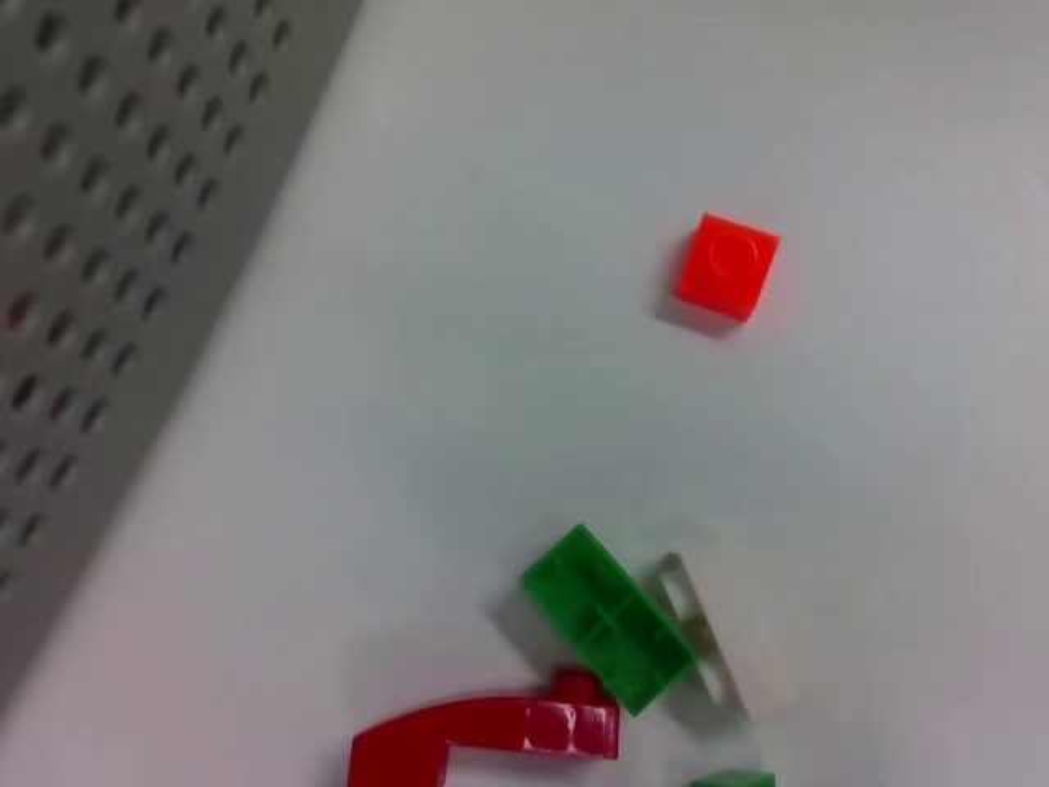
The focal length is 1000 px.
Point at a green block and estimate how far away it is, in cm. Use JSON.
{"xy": [607, 620], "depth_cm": 18.2}
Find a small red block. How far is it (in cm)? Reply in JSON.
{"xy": [728, 263], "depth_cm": 19.2}
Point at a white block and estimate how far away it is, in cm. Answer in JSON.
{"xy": [738, 632], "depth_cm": 17.7}
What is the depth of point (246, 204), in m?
0.182
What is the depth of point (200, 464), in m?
0.200
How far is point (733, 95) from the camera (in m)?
0.206
